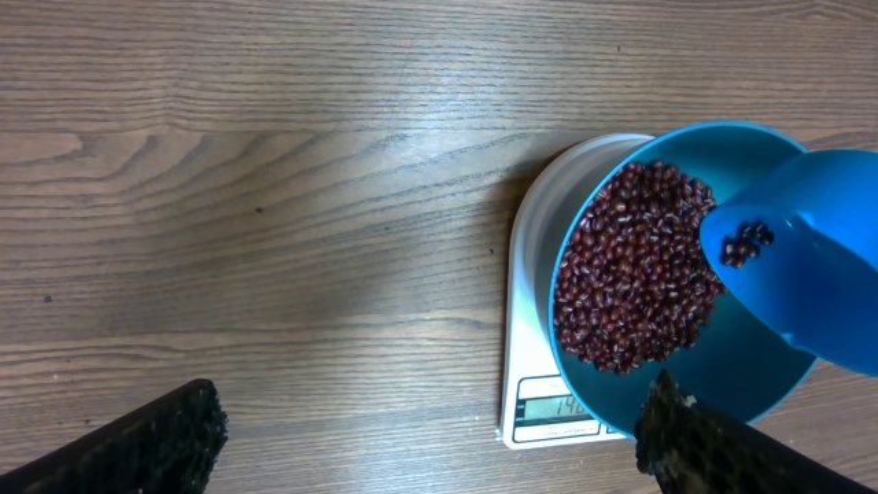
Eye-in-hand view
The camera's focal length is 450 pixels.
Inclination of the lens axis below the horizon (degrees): 76°
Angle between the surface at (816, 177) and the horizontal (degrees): 76°
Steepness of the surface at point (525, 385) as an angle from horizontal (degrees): 6°
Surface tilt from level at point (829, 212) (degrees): 57°
